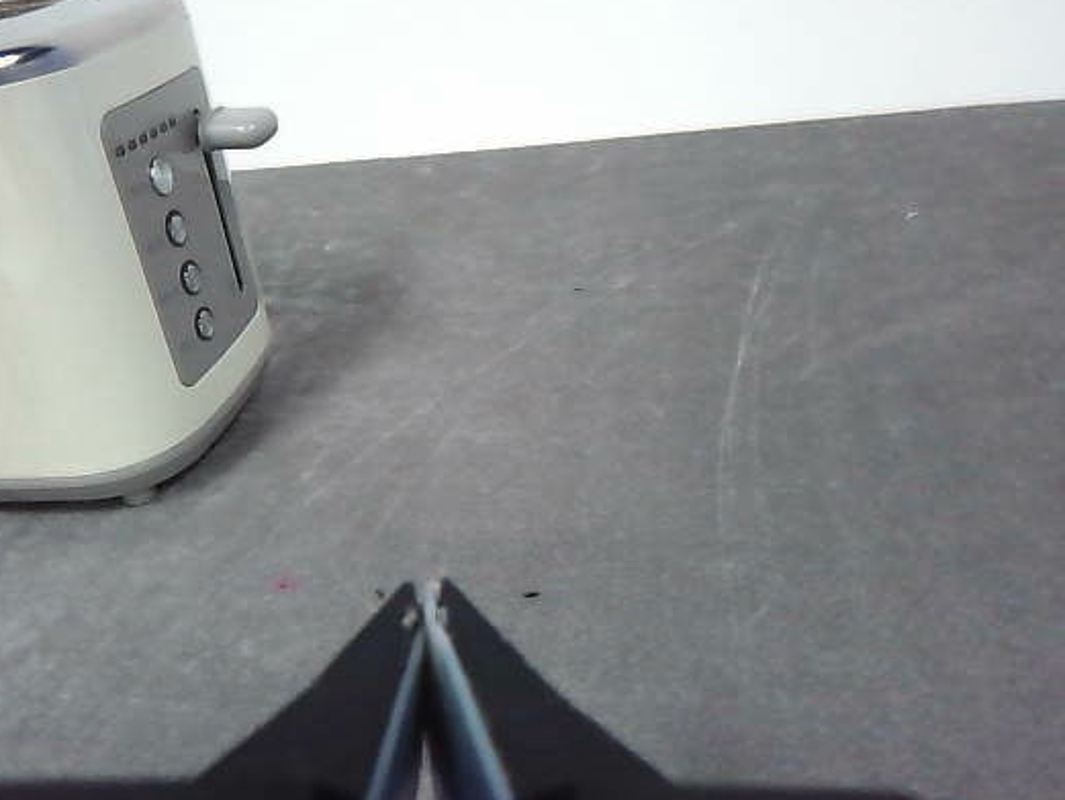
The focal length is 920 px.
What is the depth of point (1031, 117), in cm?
63.5
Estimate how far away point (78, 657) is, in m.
0.32
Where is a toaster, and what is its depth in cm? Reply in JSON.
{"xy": [13, 312], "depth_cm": 33.1}
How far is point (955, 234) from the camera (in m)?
0.50
